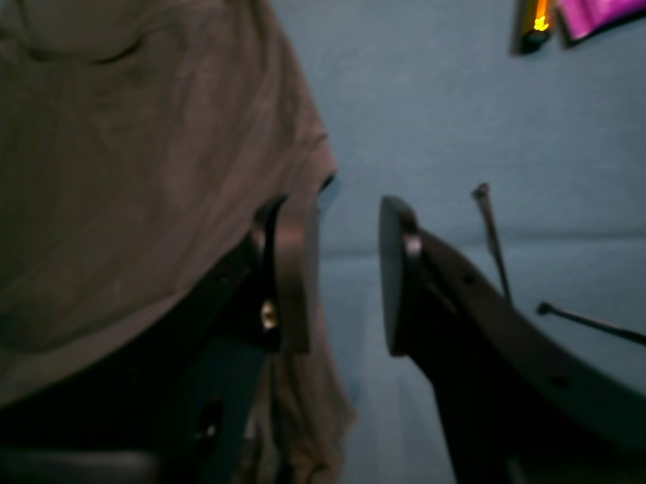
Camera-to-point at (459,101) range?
~19.9 cm
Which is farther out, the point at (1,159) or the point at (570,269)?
the point at (1,159)
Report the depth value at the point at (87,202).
~25.3 cm
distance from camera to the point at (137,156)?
~24.7 cm
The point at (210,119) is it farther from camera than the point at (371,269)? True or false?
true
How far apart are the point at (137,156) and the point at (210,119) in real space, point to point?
~5.6 cm
